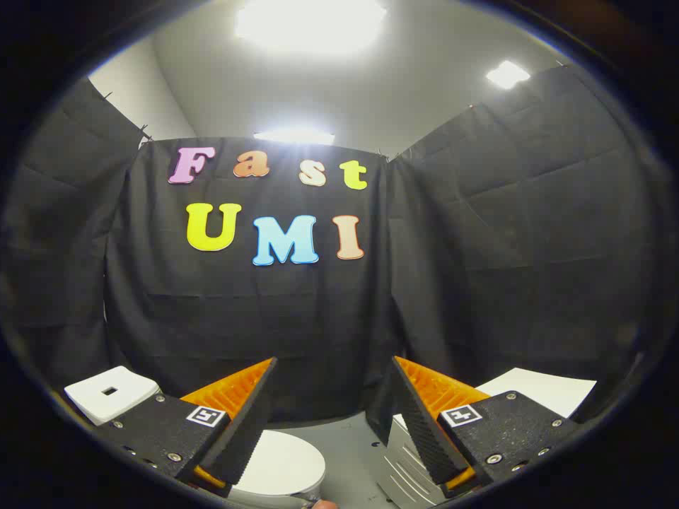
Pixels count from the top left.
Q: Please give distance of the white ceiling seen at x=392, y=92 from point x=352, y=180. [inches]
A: Around 57.1 inches.
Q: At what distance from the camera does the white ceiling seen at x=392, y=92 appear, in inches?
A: Maybe 70.3 inches.
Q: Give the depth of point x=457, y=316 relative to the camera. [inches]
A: Close to 36.0 inches.
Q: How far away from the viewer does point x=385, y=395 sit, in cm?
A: 111.0 centimeters or so.
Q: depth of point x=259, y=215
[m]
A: I'd estimate 1.253 meters.
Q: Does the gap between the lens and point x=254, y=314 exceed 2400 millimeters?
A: No.
